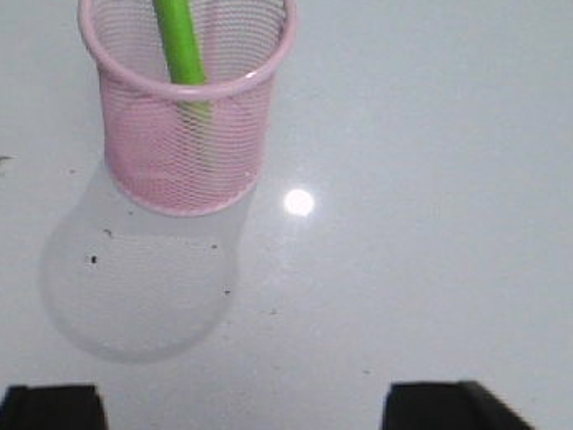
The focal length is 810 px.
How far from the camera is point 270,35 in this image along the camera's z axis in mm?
357

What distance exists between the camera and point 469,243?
410mm

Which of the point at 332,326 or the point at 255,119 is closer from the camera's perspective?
the point at 255,119

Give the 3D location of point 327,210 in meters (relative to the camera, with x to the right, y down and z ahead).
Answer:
(0.020, -0.002, 0.410)

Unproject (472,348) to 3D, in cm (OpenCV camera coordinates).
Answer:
(8.5, 6.1, 38.2)

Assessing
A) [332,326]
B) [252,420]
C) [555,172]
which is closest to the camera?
[252,420]

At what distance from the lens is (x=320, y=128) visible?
0.436 m

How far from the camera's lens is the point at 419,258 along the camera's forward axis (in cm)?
40.2

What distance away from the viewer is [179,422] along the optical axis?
1.135ft

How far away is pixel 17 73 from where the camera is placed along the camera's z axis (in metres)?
0.431

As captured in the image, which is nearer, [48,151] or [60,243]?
[60,243]

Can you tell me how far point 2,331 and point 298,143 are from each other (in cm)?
17.6

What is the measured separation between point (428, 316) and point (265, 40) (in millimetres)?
148

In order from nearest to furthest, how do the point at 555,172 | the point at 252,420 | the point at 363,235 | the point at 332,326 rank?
the point at 252,420
the point at 332,326
the point at 363,235
the point at 555,172

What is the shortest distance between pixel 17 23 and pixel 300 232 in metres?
0.200

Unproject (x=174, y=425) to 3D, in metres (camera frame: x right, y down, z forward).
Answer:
(-0.048, 0.090, 0.345)

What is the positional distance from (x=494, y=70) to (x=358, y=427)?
22.5 cm

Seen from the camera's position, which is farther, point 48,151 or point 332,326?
point 48,151

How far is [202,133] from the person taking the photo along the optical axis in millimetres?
340

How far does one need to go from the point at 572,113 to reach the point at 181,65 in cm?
22.4

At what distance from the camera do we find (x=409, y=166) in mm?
430

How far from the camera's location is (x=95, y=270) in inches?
14.86

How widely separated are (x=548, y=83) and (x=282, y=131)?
15.6 centimetres
